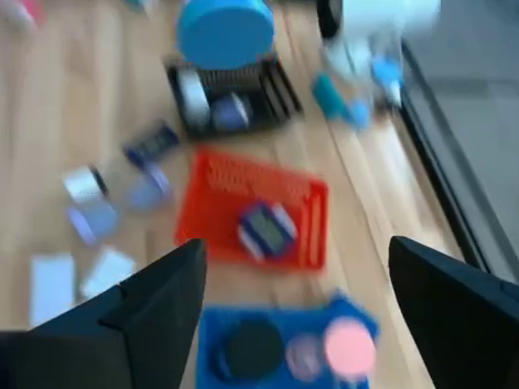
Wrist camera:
**Question:** How far are the gripper fingertips from the blue tray seen at (x=296, y=321)?
**Answer:** ~25.1 centimeters.

**Question:** Which way is the blue round cap seen at (x=225, y=26) from the fingertips, left or right, and how far?
**Answer:** Left: 3.8 centimeters.

**Question:** Self-check: in my camera frame, up or down to aim at the blue round cap seen at (x=225, y=26)?
**Answer:** Up.

